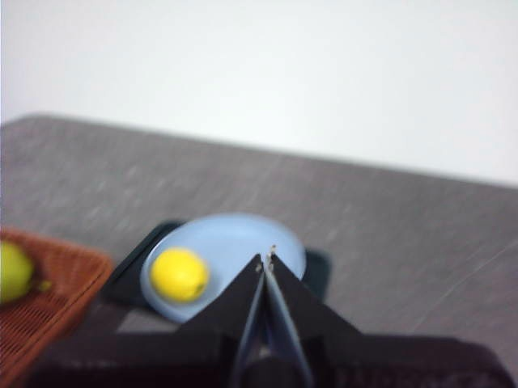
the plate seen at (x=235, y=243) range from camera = 0.52m
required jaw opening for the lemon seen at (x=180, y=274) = 0.07m
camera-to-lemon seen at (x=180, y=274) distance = 0.41m
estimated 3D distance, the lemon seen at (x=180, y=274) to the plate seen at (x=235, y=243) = 0.13m
